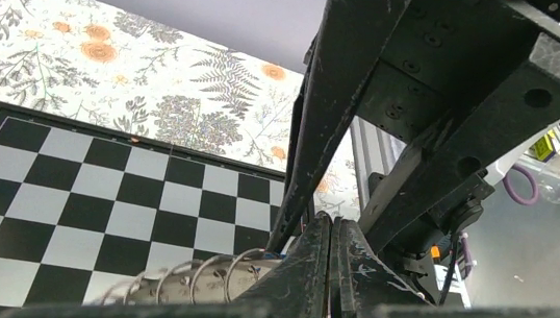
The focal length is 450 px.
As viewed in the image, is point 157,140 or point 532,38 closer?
point 532,38

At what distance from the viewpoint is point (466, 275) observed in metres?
0.527

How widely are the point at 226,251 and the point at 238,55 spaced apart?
364mm

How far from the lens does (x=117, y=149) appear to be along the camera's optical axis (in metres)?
0.457

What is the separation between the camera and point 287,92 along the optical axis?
669mm

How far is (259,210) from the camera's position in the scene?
46.5 centimetres

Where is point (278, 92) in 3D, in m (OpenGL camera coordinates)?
(0.000, 0.096, -0.660)

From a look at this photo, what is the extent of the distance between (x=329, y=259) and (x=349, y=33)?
0.210 feet

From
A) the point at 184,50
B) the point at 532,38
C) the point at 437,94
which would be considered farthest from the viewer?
the point at 184,50

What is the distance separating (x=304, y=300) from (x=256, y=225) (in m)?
0.374

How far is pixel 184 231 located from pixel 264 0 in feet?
1.315

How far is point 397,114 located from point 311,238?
85 millimetres

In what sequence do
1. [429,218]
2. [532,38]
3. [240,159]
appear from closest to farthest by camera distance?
[532,38] < [429,218] < [240,159]

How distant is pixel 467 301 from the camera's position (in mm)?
500

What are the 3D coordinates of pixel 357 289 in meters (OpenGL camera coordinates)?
(0.015, -0.025, -0.084)

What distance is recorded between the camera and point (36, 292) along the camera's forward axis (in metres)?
0.340

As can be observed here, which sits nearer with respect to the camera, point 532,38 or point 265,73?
point 532,38

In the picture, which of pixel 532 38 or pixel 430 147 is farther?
pixel 430 147

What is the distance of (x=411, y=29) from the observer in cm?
13.8

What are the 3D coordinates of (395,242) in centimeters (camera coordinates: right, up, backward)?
(13.1, -9.5, -49.6)

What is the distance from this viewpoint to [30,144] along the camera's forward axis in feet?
1.400

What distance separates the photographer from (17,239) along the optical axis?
1.190ft

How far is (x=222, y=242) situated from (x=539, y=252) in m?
0.483
